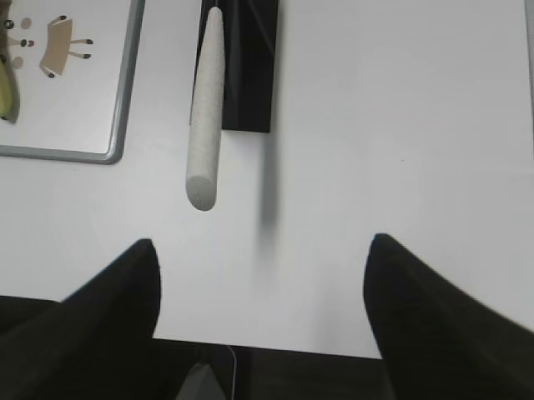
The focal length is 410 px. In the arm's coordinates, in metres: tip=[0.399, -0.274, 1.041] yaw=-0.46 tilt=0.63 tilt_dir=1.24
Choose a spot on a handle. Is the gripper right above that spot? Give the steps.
Handle: pixel (206, 112)
Going straight down, the gripper lands at: (286, 266)
Error right in the image ≈ -0.043 m
Error up in the image ≈ 0.093 m
Image right, in the arm's axes = (cos(yaw), sin(yaw)) = (cos(-0.46), sin(-0.46)) = (0.896, -0.444)
Image up, in the arm's axes = (-sin(yaw), cos(yaw)) = (0.444, 0.896)
Move = error right × image right + error up × image up = -0.043 × (0.896, -0.444) + 0.093 × (0.444, 0.896) = (0.003, 0.102) m
New position = tip + move = (0.399, -0.274) + (0.003, 0.102) = (0.402, -0.172) m
Length of the move = √(0.003² + 0.102²) = 0.102 m
Lined up (within 0.02 m)? 0.102 ≥ 0.02, so no
